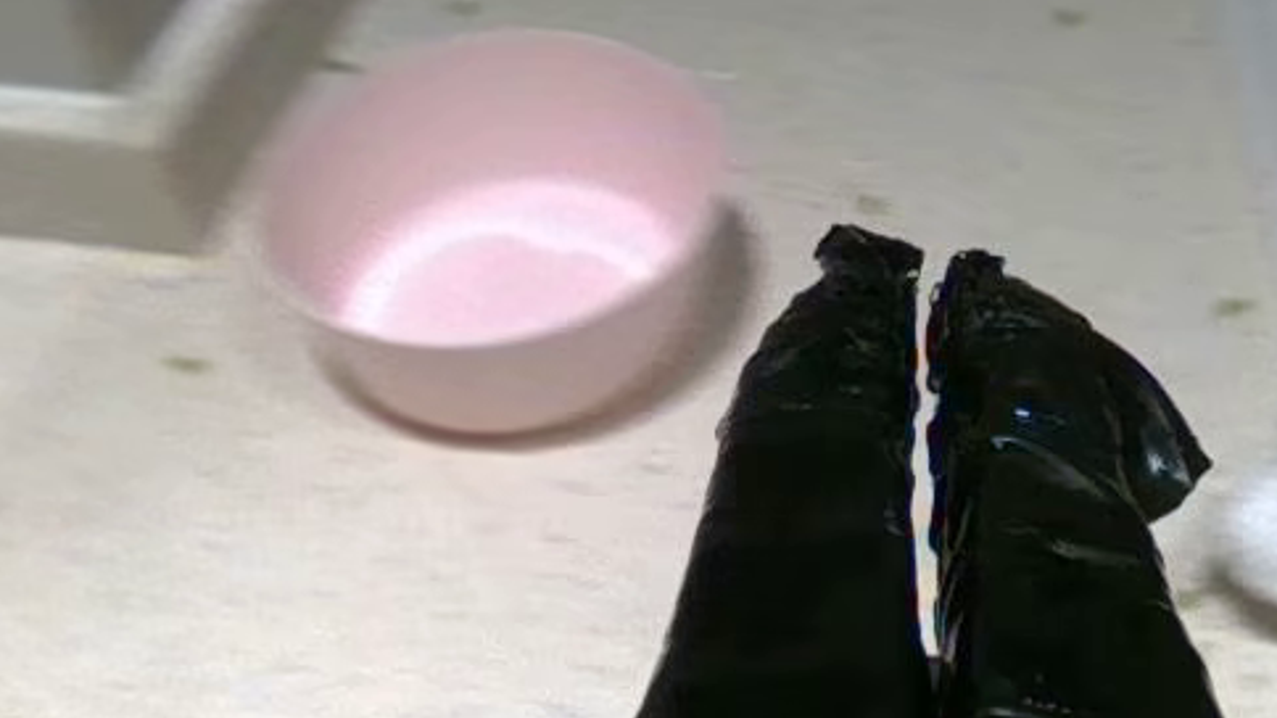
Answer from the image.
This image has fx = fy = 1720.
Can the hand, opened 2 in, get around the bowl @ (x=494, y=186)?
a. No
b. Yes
a
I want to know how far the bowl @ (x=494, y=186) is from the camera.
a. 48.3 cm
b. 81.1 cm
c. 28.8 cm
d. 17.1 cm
a
